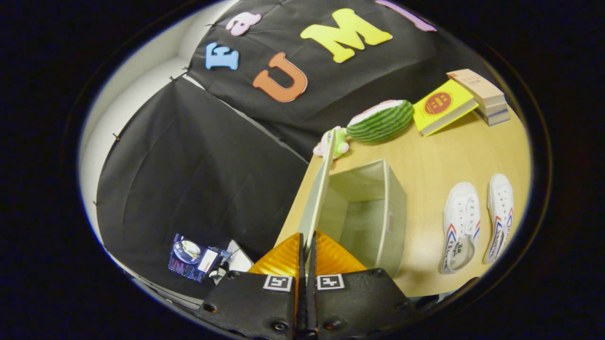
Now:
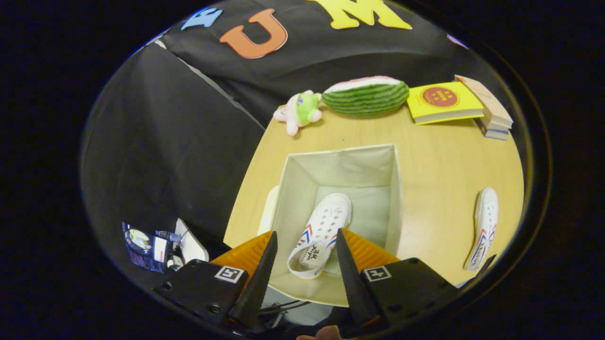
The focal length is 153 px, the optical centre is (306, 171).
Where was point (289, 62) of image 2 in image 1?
[315, 103]
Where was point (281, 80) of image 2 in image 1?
[314, 119]
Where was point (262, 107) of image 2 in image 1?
[305, 145]
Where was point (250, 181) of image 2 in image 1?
[298, 205]
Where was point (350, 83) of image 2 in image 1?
[363, 114]
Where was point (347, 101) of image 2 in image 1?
[363, 131]
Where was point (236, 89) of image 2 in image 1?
[280, 131]
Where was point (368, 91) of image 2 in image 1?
[376, 119]
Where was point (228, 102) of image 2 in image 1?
[274, 142]
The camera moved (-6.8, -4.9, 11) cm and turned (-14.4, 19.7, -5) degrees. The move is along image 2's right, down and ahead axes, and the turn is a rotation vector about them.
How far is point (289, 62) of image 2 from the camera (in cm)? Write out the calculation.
In image 1: (315, 103)
Lens distortion: too large to triangulate
Depth by eye ≈ 48.7 cm
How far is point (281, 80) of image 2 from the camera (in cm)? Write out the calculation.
In image 1: (314, 119)
Lens distortion: too large to triangulate
Depth by eye ≈ 58.9 cm
